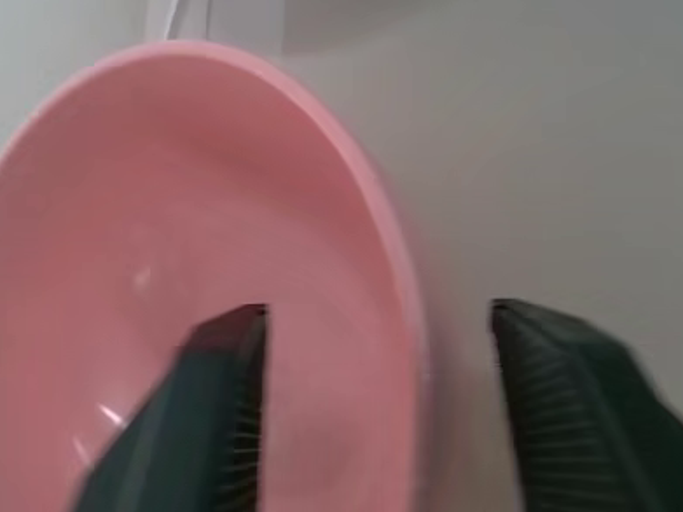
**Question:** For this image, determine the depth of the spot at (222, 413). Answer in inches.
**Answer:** 2.7 inches.

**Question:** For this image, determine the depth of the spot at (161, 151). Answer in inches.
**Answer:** 6.2 inches.

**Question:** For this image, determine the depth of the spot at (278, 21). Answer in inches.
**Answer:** 7.9 inches.

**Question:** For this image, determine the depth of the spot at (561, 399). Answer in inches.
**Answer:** 3.0 inches.

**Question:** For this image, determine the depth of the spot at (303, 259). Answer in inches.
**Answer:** 6.3 inches.

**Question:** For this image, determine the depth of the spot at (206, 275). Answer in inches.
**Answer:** 6.8 inches.

